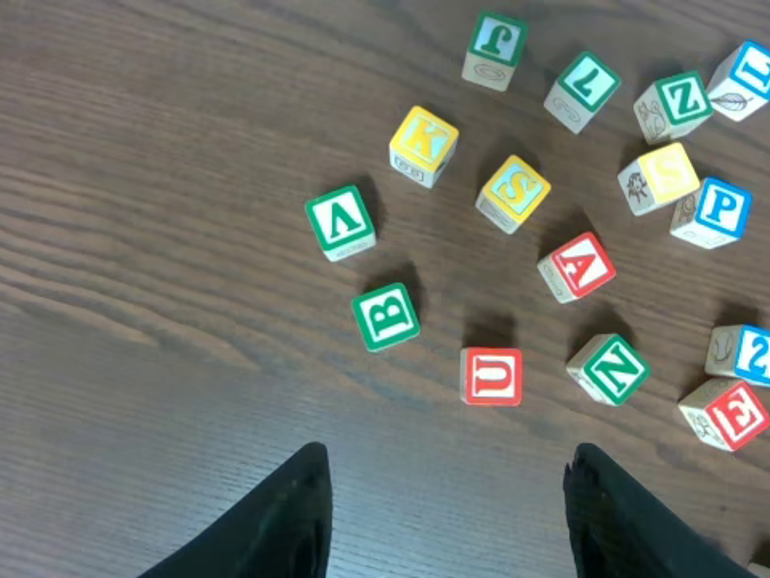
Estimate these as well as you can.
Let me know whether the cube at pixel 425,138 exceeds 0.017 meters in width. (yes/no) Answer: yes
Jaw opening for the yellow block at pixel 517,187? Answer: 0.030 meters
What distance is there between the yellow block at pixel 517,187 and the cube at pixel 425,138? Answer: 0.058 meters
